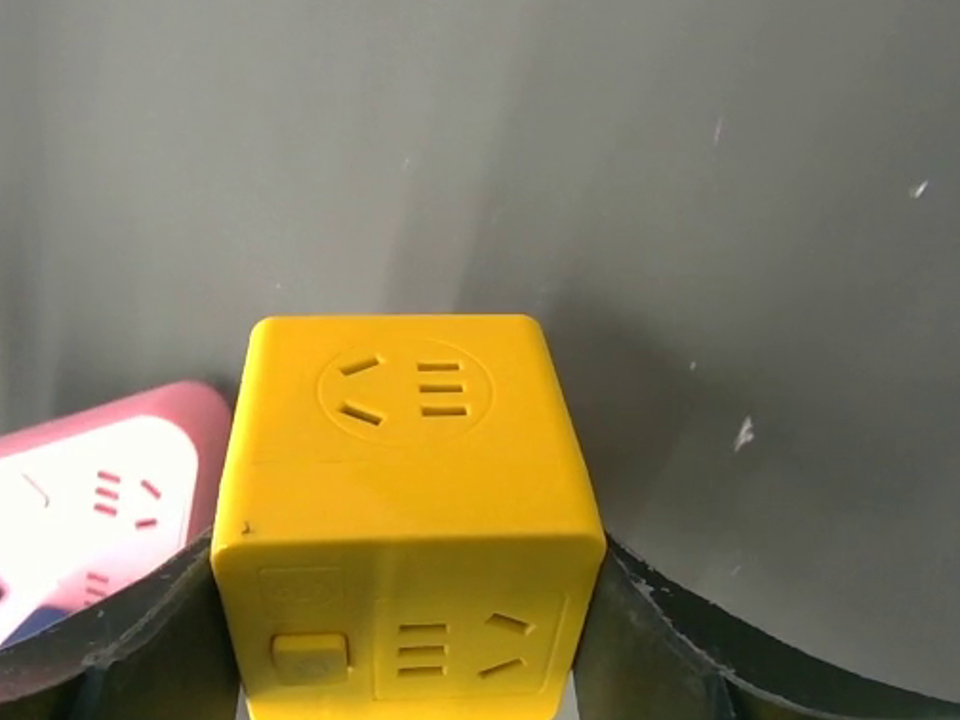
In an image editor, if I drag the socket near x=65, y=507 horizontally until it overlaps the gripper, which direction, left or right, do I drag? right
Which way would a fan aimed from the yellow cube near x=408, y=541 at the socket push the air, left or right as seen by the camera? left
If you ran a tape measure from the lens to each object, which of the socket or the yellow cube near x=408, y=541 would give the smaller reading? the yellow cube
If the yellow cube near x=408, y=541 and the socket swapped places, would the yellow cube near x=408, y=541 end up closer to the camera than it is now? no
